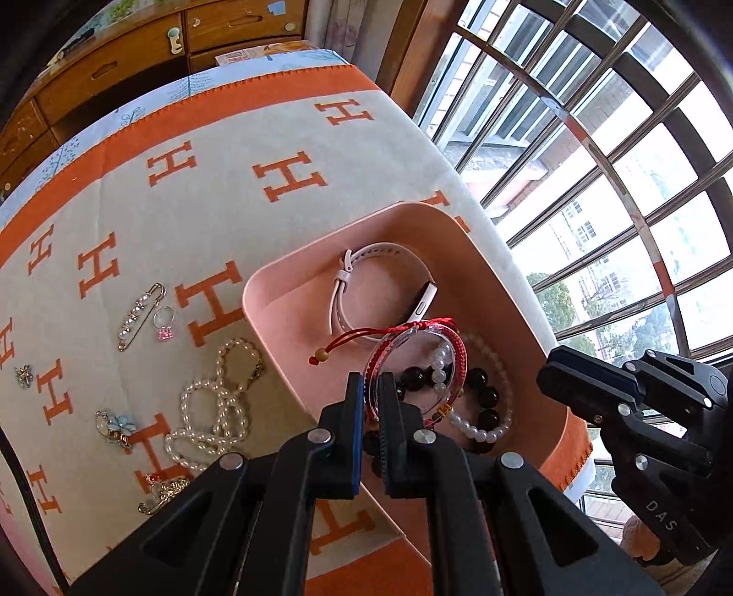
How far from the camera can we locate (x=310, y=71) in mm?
252

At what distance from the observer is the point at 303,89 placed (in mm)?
237

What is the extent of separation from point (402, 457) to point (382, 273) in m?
0.130

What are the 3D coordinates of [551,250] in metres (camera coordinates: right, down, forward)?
(0.840, -0.273, 1.046)

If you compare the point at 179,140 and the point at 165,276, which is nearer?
the point at 165,276

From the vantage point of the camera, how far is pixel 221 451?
135mm

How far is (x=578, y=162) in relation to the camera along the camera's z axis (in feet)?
3.718

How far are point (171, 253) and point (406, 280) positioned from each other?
0.548ft

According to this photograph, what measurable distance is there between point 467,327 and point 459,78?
81.0 centimetres

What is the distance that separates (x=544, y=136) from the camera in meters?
0.374

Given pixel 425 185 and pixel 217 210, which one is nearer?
pixel 217 210

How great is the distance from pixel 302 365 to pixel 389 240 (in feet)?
0.317

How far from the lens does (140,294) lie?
0.148 meters

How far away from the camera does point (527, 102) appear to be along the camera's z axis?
0.859 meters

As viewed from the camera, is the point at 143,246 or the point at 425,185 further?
the point at 425,185

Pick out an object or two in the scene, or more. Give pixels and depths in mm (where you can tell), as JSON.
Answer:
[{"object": "black bead bracelet", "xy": [481, 390]}, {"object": "white wristband", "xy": [380, 280], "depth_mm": 183}, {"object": "pearl safety-pin brooch", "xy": [140, 317], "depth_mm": 145}, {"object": "pearl necklace", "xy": [216, 408]}, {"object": "white pearl bracelet", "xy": [474, 431]}, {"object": "flower brooch", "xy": [115, 427]}]

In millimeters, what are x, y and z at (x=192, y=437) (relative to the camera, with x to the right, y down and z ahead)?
(-102, 75, 133)

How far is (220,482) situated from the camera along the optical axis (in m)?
0.057
